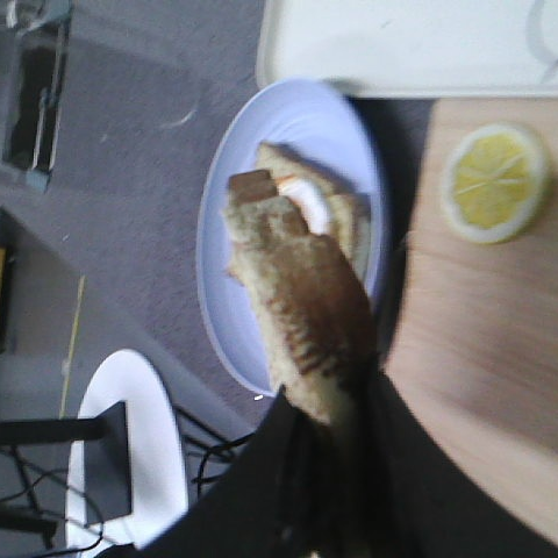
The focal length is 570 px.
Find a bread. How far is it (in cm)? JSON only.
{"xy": [308, 297], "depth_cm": 10.3}
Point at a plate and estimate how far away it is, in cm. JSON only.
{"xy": [302, 115], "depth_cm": 41.5}
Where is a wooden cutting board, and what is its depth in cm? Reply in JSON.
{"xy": [545, 359], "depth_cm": 24.9}
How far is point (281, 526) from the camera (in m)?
0.068
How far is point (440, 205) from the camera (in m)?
0.304
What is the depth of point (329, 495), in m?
0.094
